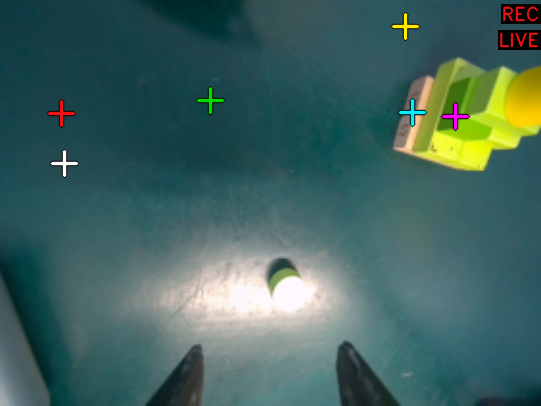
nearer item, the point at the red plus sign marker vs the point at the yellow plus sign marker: point at the red plus sign marker
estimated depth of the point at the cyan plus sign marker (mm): 180
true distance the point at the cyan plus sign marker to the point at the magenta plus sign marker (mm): 33
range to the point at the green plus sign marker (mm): 161
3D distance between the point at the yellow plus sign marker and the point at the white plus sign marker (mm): 261
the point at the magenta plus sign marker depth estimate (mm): 152
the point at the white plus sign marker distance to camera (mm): 147
